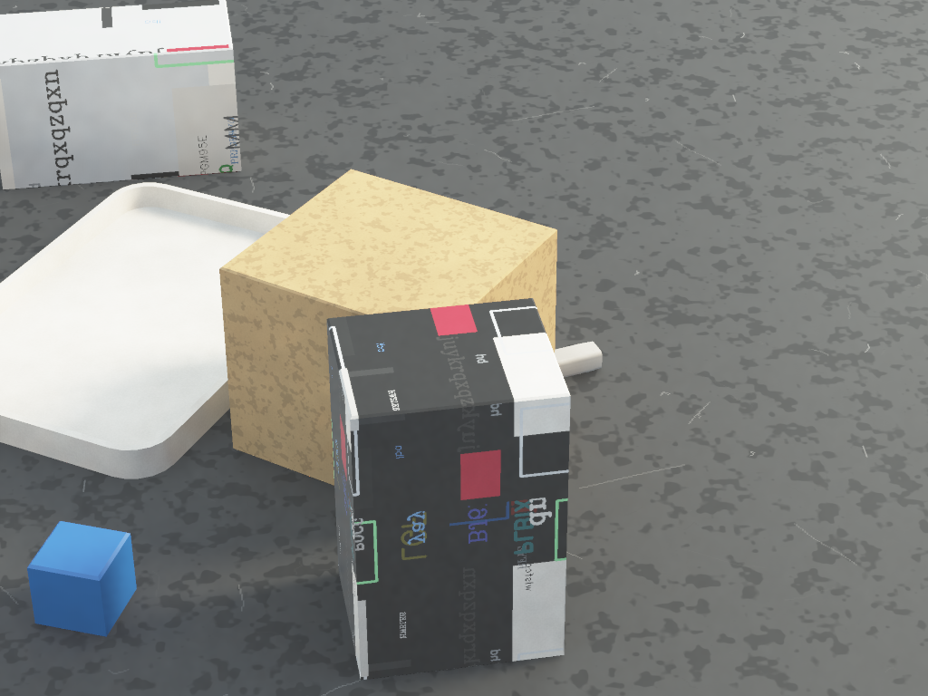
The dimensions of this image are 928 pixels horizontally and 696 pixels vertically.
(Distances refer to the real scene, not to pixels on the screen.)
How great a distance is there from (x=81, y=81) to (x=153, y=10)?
0.216 feet

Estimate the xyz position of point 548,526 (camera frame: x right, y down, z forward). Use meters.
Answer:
(0.031, 0.064, 0.796)

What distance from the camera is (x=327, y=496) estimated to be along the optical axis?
91.6cm

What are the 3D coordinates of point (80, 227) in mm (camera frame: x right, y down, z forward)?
(-186, -59, 1073)

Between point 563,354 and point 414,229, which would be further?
point 563,354

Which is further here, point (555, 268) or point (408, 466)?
point (555, 268)

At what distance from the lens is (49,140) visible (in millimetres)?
1121

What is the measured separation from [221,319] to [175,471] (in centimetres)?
11.4

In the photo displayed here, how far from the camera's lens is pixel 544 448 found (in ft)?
2.547

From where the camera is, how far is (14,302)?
1.037 metres

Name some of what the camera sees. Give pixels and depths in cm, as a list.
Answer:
- cube [82, 578]: 82.8 cm
- tray [123, 331]: 101.6 cm

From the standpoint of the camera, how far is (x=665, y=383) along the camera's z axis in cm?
98.3

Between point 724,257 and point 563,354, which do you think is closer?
point 563,354

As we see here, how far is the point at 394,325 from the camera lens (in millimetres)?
803

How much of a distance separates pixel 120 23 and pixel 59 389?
0.795ft

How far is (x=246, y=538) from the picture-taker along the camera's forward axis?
2.928ft

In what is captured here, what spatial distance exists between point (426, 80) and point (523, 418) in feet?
1.642

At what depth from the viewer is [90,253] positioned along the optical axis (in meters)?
1.074
